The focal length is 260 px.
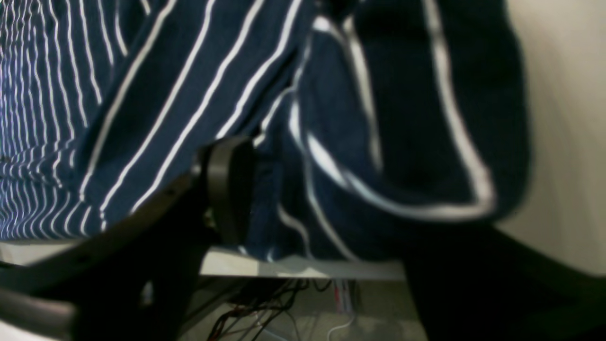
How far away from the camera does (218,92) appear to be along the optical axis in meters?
0.14

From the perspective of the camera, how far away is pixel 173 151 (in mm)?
150

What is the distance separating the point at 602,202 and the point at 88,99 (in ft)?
1.05

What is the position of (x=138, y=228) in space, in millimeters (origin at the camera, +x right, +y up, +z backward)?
(-40, -14, -63)

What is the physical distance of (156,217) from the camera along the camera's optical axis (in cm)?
6.7

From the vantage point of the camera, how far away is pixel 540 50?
9.1 cm

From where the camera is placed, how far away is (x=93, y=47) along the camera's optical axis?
202mm

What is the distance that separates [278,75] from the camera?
12.0 cm

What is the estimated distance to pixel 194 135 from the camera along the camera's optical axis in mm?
144

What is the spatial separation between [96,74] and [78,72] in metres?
0.03

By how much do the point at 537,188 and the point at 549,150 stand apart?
0.57 inches

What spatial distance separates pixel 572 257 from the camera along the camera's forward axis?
0.10 meters

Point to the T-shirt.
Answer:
(387,119)

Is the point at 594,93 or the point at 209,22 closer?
the point at 594,93

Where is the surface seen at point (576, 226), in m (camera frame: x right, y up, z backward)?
(0.102, -0.021, -0.095)

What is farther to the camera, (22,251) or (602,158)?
(22,251)

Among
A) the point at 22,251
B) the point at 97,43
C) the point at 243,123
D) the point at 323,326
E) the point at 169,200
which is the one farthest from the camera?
the point at 323,326

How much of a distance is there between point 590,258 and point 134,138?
9.15 inches
